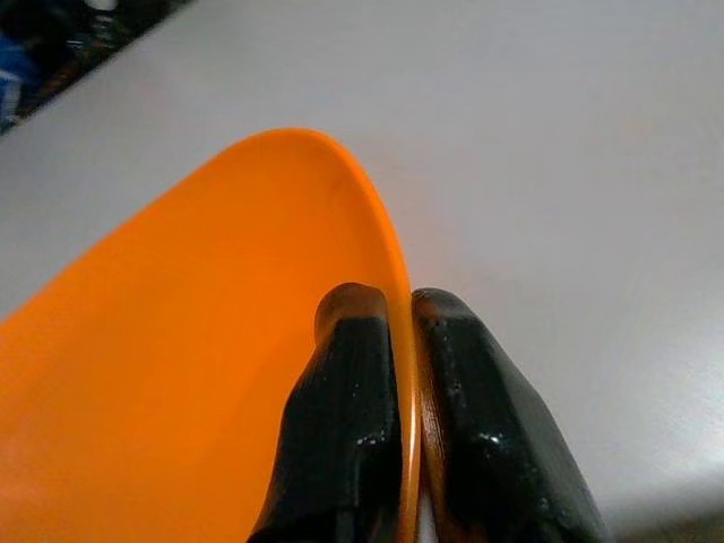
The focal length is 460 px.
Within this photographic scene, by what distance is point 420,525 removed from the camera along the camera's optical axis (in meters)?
0.067

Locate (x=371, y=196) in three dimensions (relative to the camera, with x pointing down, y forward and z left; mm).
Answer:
(-16, 103, -2)

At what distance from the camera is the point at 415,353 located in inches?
3.05

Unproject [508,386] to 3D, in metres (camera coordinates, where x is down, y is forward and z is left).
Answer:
(0.017, 0.065, -0.021)

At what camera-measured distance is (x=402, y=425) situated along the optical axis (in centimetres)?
7.2

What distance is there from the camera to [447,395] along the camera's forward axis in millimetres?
64

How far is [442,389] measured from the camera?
0.065 meters

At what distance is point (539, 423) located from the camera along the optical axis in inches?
2.44

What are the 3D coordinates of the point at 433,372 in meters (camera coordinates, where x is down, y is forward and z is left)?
(0.016, 0.068, -0.011)

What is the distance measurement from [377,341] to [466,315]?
0.65 inches

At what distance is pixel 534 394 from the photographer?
0.226 ft

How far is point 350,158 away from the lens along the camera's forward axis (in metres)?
0.113

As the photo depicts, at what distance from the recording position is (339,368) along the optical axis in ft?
0.223
